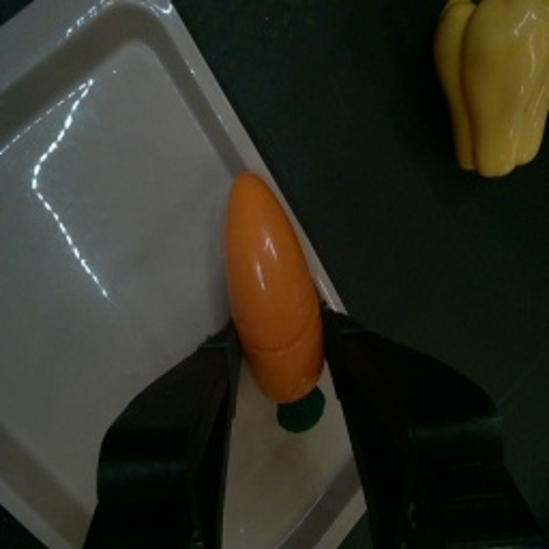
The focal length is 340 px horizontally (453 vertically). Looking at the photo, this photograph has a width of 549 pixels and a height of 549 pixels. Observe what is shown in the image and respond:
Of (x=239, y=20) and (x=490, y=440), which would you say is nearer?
(x=490, y=440)

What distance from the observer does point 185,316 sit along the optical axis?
0.465ft

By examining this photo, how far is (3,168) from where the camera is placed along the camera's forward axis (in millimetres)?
120

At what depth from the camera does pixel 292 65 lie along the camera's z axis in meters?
0.135

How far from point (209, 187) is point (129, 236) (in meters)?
0.034

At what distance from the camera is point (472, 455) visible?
7.2cm

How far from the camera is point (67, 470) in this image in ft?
0.463

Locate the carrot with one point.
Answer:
[275, 301]

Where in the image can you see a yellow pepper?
(498, 82)

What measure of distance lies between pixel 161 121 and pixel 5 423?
111 mm

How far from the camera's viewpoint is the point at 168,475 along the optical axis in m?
0.069

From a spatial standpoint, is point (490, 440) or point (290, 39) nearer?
point (490, 440)

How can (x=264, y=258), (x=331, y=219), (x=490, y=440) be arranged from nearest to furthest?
(x=490, y=440) < (x=264, y=258) < (x=331, y=219)

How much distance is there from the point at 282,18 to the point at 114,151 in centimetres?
7.6

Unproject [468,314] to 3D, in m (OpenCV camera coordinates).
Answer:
(0.099, 0.014, 0.172)

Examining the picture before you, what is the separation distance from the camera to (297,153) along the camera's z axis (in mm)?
142

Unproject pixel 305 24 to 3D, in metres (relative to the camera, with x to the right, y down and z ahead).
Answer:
(0.012, -0.076, 0.134)

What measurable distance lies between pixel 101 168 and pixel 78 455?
0.091 metres

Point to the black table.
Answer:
[389, 194]

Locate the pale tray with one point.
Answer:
(95, 236)

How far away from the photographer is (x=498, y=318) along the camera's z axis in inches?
6.91
